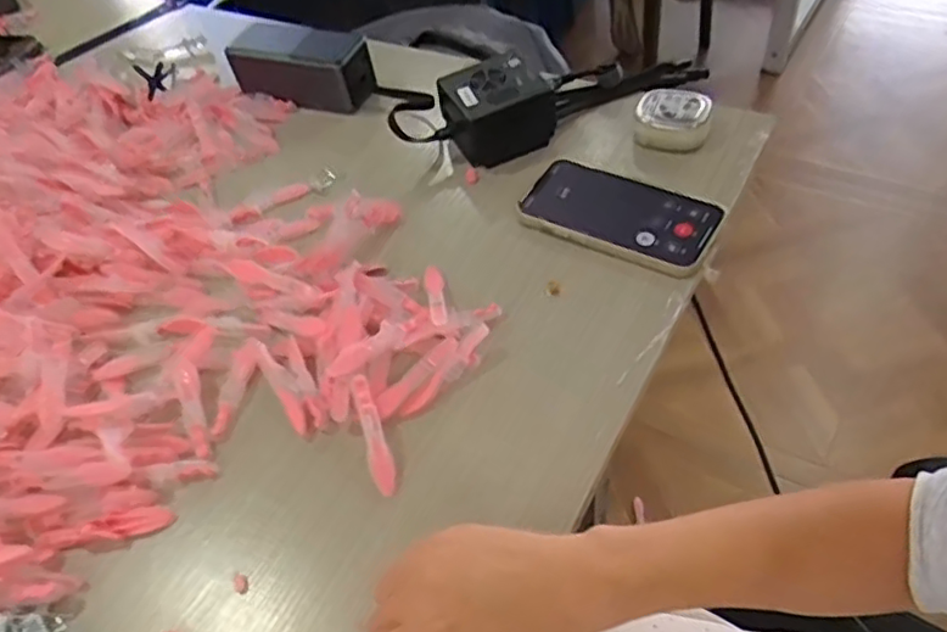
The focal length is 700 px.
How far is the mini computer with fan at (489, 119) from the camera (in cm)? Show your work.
Opposite edges: (448, 131), (554, 88)
Real size ≈ 9.6 cm
Size in pixels = √((554 - 448)² + (131 - 88)²) = 114 px
Distance = focal length · real size / size in pixels = 700 · 9.6 / 114 = 58.9 cm
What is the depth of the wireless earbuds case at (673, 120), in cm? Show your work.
Opposite edges: (634, 120), (710, 120)
Real size ≈ 6.2 cm
Size in pixels = 710 - 634 = 76 px
Distance = focal length · real size / size in pixels = 700 · 6.2 / 76 = 57.1 cm
